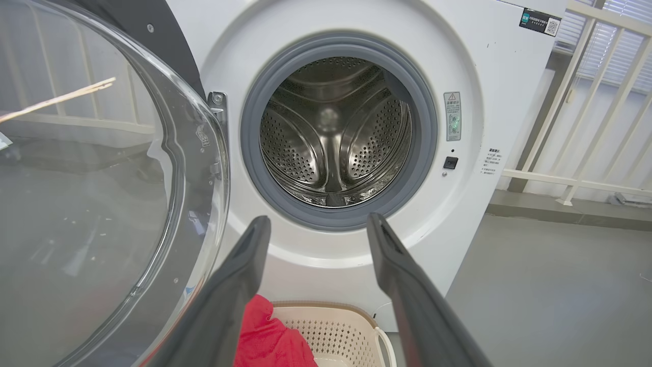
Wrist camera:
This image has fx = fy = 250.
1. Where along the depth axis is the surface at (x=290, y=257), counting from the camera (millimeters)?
Approximately 484 millimeters.
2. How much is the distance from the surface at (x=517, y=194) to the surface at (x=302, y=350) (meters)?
Just about 1.391 meters.
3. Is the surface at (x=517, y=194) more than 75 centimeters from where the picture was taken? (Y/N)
Y
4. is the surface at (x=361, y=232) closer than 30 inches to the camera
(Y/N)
Y
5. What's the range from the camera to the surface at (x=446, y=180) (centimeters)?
Close to 44.7 centimeters.
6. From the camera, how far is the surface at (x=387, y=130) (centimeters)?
Estimated at 72.4 centimeters.
